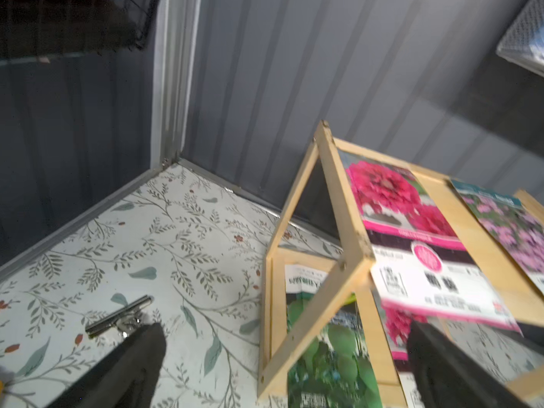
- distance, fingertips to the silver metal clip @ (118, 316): 10.8 inches
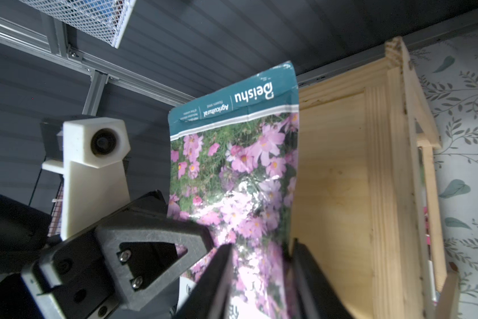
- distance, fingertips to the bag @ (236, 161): 2.0 inches
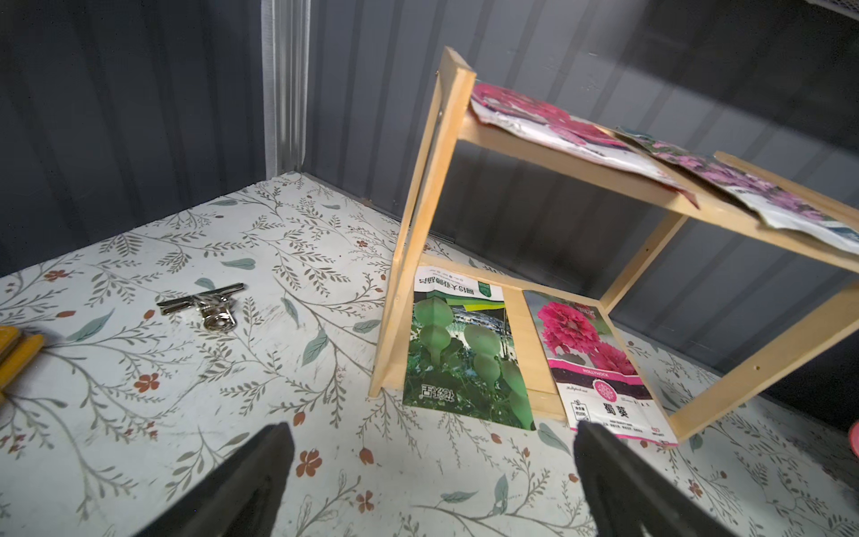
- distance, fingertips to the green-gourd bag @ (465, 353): 7.5 inches
